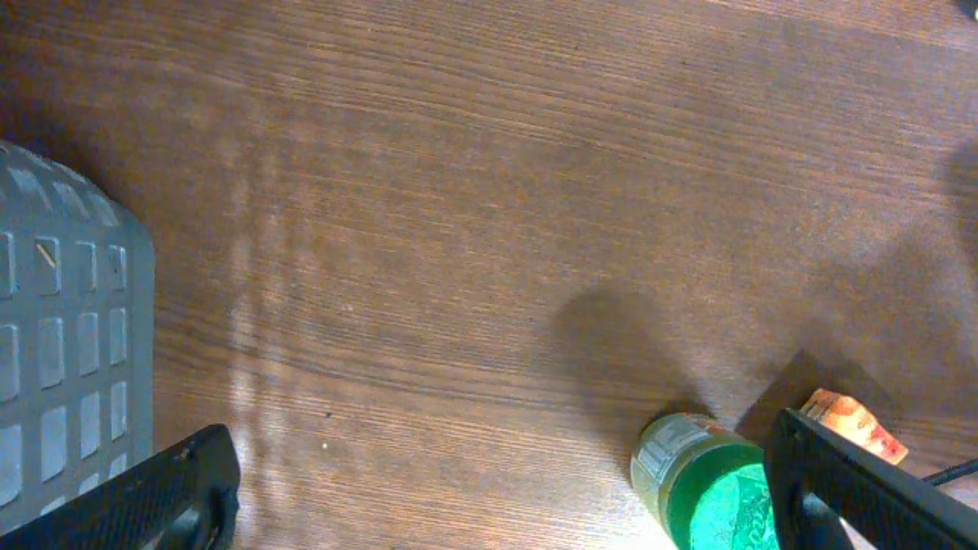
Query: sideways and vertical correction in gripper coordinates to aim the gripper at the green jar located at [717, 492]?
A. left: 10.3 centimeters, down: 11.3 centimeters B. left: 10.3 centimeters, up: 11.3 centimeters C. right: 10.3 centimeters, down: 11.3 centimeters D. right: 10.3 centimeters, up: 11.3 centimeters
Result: C. right: 10.3 centimeters, down: 11.3 centimeters
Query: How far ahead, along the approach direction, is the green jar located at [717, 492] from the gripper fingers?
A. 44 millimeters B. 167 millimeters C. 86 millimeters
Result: C. 86 millimeters
